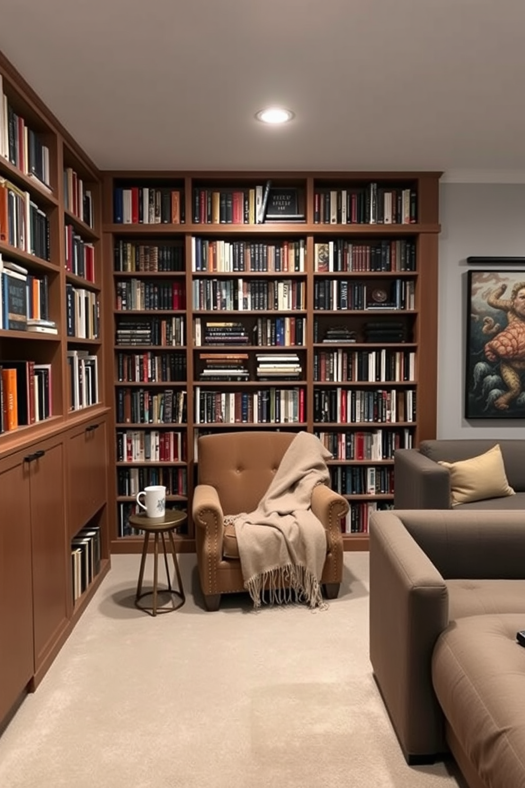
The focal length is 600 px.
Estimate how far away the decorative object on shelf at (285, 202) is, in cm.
400.0
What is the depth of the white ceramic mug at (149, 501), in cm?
314.3
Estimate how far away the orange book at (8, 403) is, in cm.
232.2
